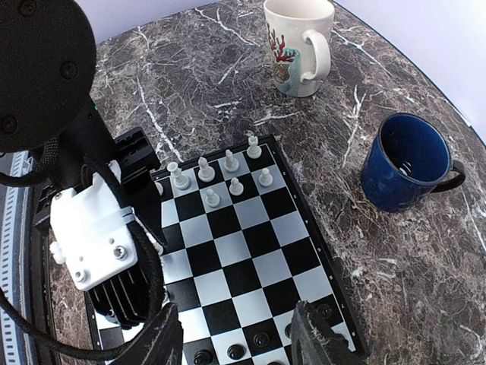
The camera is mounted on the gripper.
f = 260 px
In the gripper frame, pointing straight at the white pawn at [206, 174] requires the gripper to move down.
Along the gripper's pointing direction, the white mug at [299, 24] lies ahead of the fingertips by 9.9in.
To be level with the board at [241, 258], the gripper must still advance 5.4in.
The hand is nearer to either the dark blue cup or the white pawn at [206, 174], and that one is the white pawn.
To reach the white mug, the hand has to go right.
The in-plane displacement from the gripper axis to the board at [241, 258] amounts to 0.2in to the right and 3.7in down.
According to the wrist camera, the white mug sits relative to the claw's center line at 5.6in up.
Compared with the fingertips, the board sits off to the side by 0.2in to the right.
